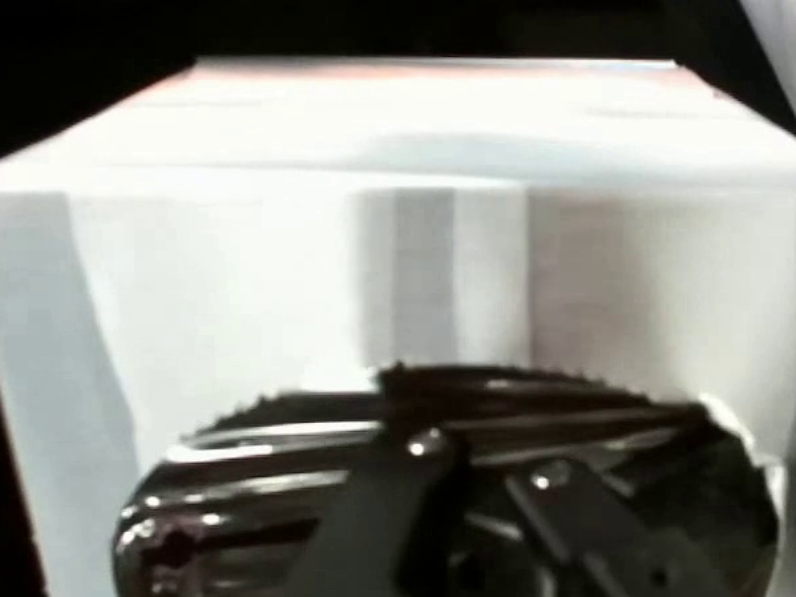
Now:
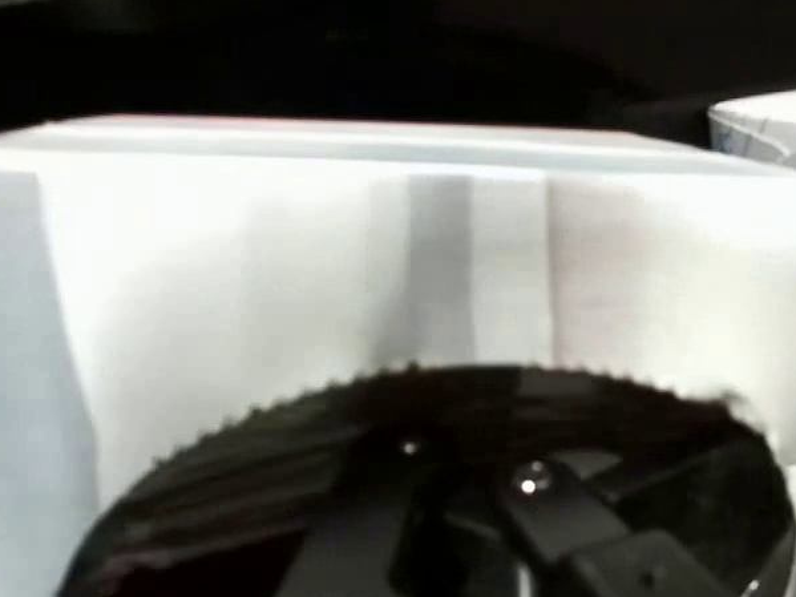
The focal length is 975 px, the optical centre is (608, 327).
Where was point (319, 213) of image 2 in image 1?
moved
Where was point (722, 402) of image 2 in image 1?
moved
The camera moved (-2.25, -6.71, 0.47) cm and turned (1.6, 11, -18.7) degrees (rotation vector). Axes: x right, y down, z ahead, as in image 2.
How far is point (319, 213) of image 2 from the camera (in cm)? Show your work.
In image 1: it moved, so can't triangulate
Depth: about 11.3 cm
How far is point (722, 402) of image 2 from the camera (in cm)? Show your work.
In image 1: it moved, so can't triangulate
Depth: about 13.7 cm
